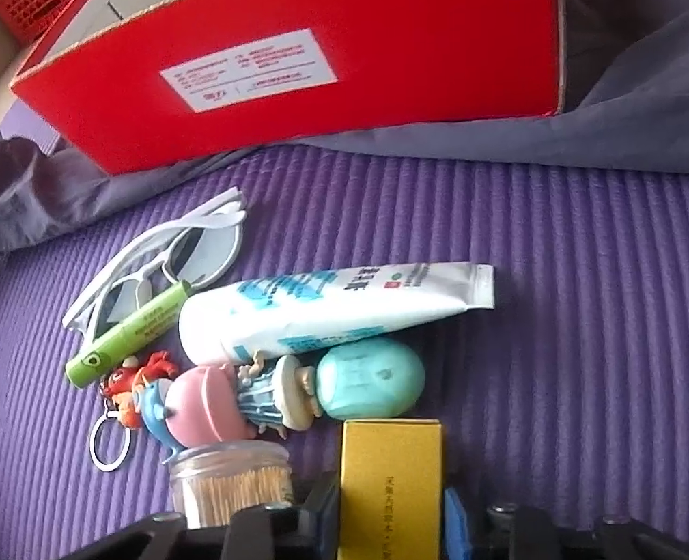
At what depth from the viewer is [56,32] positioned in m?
0.26

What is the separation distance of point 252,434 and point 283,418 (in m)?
0.02

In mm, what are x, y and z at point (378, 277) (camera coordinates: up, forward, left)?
(1, 184, -12)

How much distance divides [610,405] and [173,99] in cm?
24.9

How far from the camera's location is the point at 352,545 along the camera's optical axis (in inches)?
4.60

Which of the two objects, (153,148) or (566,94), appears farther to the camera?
(153,148)

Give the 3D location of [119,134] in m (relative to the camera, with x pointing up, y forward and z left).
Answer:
(0.091, 0.278, 0.136)

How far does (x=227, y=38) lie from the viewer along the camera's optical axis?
8.13 inches

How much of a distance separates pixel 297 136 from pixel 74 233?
18.5 cm

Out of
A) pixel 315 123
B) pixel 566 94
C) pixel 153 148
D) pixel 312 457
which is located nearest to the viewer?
pixel 312 457

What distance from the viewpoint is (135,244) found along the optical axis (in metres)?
0.25

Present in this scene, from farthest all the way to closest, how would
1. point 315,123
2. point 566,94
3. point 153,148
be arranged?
point 153,148
point 315,123
point 566,94

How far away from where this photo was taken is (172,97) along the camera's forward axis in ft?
0.81

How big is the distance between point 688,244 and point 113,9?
384mm

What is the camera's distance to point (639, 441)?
0.15 metres

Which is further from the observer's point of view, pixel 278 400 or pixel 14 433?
pixel 14 433

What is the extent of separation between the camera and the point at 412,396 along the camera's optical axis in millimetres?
174

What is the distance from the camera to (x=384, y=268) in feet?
0.64

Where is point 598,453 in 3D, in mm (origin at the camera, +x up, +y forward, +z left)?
(-58, 152, -88)

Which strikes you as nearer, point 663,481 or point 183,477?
point 663,481

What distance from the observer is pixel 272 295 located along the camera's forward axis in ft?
0.62

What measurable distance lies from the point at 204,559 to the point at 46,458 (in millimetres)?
225

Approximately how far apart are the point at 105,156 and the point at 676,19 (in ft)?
1.10
